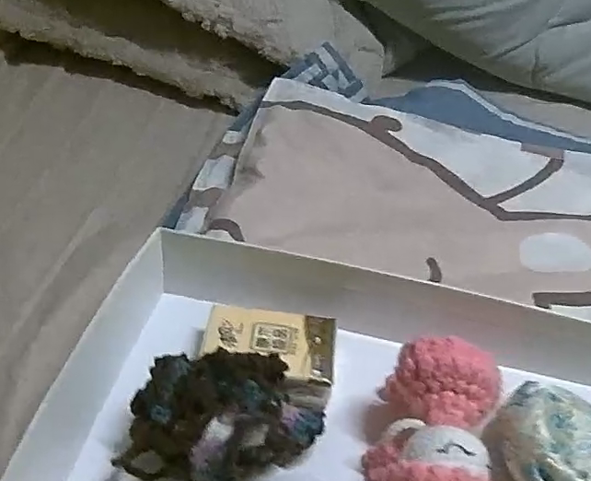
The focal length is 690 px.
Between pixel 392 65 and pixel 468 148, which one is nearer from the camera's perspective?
pixel 468 148

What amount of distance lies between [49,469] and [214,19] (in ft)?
1.544

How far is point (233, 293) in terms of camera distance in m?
0.430

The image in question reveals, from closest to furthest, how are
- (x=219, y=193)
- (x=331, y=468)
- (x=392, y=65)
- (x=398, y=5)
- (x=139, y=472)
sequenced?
1. (x=139, y=472)
2. (x=331, y=468)
3. (x=219, y=193)
4. (x=398, y=5)
5. (x=392, y=65)

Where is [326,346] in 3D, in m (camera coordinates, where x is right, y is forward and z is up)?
(0.017, 0.378, -0.058)

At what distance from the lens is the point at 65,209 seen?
0.537m

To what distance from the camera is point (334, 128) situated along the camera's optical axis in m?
0.569

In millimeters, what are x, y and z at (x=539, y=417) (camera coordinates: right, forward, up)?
(129, 338, -91)

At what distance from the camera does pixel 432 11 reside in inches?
27.09

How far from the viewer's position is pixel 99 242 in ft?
1.660

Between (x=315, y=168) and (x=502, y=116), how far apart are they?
0.732 ft

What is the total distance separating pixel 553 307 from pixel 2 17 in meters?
0.629

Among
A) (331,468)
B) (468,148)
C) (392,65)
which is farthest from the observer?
(392,65)

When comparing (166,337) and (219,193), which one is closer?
(166,337)

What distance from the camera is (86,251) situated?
49.9 cm

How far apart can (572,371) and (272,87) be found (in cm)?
35.5

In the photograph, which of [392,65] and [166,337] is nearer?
[166,337]

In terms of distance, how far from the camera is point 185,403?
1.009 feet

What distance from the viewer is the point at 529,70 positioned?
2.360ft

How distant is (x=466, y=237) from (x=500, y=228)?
0.033 metres

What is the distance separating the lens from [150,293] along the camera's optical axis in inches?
16.42

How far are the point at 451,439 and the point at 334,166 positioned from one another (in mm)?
291

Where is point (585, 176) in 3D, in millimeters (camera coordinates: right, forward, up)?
(252, 566, 62)
